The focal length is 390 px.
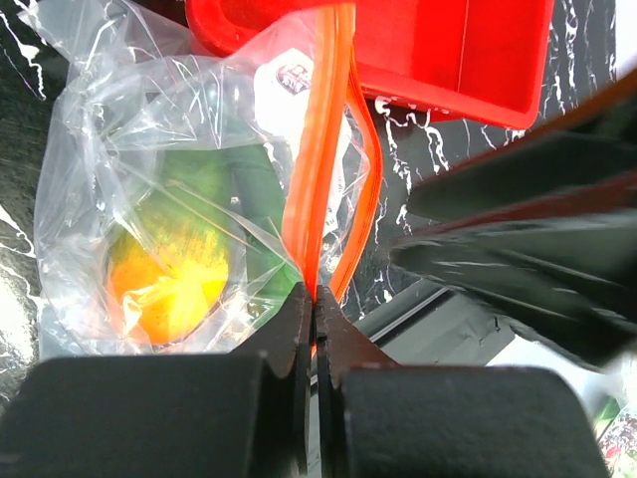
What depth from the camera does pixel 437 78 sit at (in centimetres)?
36.2

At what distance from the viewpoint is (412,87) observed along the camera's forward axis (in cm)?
25.1

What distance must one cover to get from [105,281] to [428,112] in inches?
12.11

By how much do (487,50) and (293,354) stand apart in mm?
376

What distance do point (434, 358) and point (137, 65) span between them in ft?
1.27

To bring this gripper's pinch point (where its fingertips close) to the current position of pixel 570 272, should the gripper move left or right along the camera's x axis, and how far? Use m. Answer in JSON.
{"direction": "right", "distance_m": 0.079}

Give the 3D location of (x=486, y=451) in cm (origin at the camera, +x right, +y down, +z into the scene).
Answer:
(1.3, 1.7, 3.0)

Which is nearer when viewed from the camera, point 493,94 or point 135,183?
point 135,183

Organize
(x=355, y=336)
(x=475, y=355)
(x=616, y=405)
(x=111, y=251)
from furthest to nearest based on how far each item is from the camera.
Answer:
(x=616, y=405), (x=475, y=355), (x=111, y=251), (x=355, y=336)

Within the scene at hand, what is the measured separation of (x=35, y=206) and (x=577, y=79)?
60.2cm

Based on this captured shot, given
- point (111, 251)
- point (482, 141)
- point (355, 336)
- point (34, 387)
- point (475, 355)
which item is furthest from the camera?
point (475, 355)

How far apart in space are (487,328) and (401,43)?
338 millimetres

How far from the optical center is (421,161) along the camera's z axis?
0.37 metres

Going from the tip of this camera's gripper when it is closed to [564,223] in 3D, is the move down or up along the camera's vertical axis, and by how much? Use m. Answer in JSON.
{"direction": "up", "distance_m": 0.025}

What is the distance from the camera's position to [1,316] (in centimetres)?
21.9

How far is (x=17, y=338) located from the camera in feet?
0.73

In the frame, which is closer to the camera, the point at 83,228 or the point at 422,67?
the point at 83,228

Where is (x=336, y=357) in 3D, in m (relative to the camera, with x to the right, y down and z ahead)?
(0.004, 0.024, 0.082)

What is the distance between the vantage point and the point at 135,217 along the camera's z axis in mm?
202

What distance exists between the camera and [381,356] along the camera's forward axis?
0.09 m

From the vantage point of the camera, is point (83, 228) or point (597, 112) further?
point (83, 228)

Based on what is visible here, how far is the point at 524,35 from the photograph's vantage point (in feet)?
1.08

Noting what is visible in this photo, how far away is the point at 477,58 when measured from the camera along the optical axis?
365 millimetres

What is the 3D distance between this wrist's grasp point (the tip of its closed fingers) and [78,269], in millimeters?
139

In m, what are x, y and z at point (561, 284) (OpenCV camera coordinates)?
(0.077, 0.013, 0.123)

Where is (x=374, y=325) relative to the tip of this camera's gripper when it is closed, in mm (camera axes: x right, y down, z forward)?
(55, 61, 230)

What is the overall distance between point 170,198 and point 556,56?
0.49m
